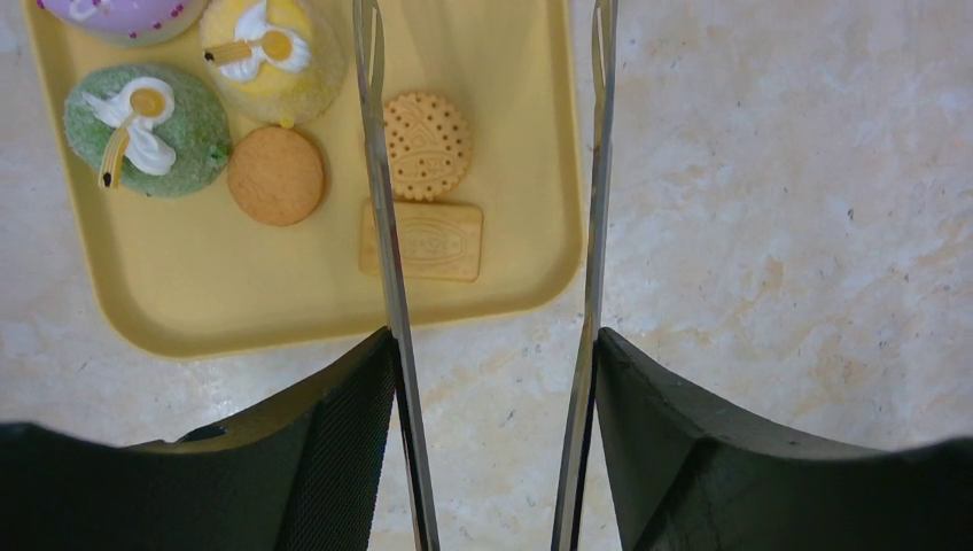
Swinging the camera right or left: which one points it more away from the yellow cake at (278,80)?
1) left
2) right
-> 2) right
Would nudging the camera rightward bring the yellow cake at (278,80) closer to the middle of the view?
1) no
2) yes
-> 1) no
To centre the green cake at (177,144) in the photo, should the green cake at (177,144) be slid right or left, as seen from the camera?
1) left
2) right
-> 2) right
